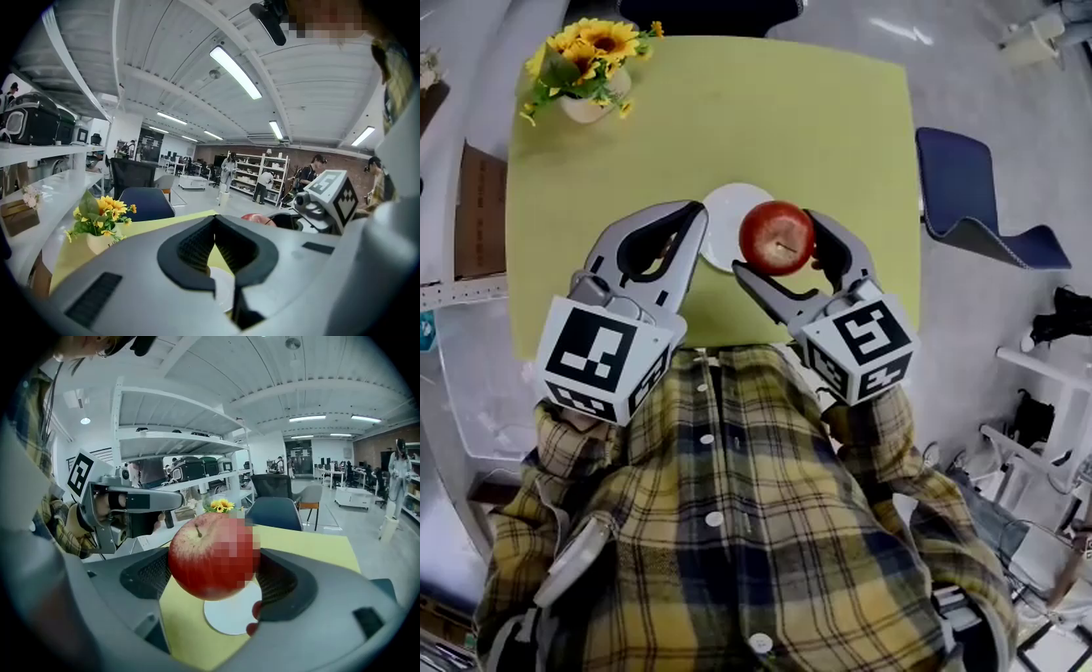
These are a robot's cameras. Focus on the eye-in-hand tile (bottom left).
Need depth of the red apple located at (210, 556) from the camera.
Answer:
~6.0 cm
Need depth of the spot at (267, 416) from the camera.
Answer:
~269.3 cm
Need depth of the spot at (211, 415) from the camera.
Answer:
~107.7 cm
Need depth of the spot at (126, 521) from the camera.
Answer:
~14.1 cm
